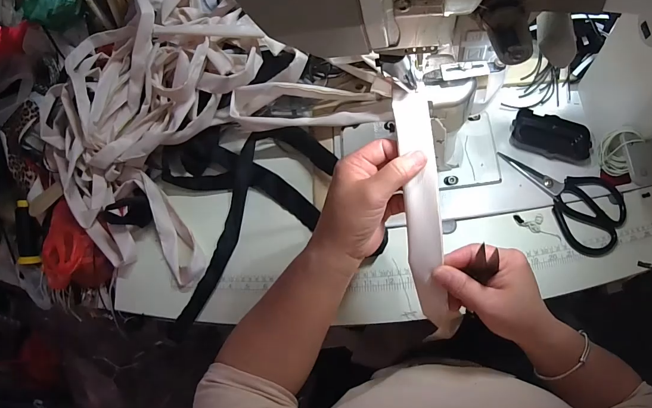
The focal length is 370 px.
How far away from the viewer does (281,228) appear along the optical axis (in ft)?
1.59

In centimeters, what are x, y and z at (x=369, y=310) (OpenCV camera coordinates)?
(4.8, 12.6, 41.7)

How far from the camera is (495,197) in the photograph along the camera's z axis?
0.42m

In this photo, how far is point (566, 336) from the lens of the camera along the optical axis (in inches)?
10.37

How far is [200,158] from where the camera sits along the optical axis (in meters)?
0.55

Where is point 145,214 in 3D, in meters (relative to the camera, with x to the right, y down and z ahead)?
(-0.285, 0.025, 0.529)

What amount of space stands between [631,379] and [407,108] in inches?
14.97

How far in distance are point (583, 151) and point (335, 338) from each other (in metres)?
0.46

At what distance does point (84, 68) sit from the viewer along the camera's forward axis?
1.848 ft

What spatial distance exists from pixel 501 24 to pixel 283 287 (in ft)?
0.87

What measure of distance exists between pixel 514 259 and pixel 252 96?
40.6 cm

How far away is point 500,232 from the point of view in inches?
16.13

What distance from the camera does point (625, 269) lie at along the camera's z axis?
0.35m

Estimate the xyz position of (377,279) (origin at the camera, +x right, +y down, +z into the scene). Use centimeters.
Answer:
(5.9, 9.0, 42.8)

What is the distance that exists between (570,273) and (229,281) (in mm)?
431

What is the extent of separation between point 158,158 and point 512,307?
53.5cm

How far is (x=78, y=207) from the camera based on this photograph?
20.31 inches

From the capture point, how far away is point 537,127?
41.5 cm
